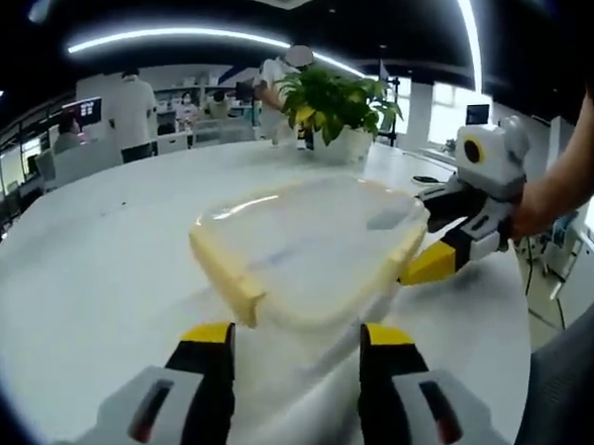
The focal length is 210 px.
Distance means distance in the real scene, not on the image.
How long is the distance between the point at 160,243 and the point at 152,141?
2484 millimetres

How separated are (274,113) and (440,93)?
16.810ft

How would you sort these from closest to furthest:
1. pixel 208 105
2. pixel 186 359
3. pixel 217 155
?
pixel 186 359
pixel 217 155
pixel 208 105

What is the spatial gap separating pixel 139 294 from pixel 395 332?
0.641 ft

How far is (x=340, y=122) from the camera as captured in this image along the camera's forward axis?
546 mm

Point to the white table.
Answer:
(90,279)

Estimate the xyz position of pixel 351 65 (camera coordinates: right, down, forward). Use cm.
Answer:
(141.6, -418.6, 440.3)

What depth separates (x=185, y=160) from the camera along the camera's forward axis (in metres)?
0.631

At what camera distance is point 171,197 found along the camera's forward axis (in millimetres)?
339

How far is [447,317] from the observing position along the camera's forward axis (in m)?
0.140

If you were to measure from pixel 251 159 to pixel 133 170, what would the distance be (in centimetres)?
42.4

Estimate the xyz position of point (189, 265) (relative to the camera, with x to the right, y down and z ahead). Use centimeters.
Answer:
(-10.4, 4.2, 18.5)

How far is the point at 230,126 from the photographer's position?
8.284 ft

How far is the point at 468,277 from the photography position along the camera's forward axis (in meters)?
0.184

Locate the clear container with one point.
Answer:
(312,253)

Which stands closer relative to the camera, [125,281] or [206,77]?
[125,281]

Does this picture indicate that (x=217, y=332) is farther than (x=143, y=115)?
No

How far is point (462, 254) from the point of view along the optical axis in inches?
4.98

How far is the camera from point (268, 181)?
43.1 centimetres
